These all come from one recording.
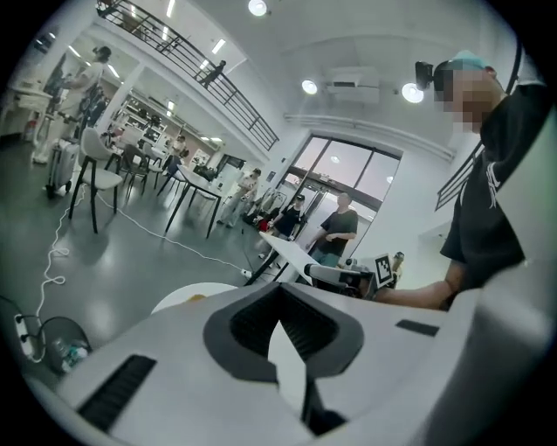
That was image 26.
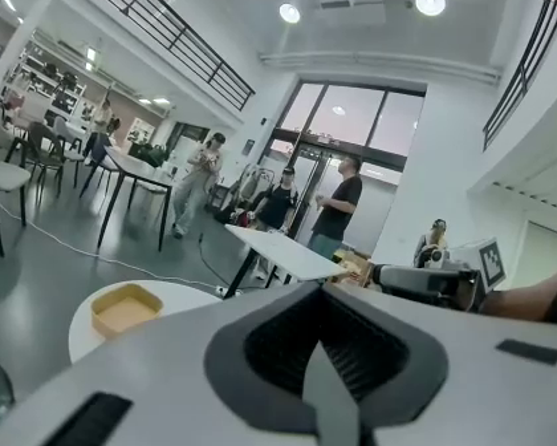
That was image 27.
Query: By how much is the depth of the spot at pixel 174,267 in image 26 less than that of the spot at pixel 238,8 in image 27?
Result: 2.22 meters
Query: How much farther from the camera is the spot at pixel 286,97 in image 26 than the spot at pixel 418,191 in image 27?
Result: 1.13 meters
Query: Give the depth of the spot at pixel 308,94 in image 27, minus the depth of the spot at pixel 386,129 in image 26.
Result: 1.97 meters
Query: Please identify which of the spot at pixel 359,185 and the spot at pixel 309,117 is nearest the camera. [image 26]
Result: The spot at pixel 359,185
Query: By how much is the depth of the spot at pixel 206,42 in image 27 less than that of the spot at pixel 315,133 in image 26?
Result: 0.99 meters
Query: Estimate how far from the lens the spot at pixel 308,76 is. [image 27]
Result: 4.37 meters
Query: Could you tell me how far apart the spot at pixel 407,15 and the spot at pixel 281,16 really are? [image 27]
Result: 2.87 meters
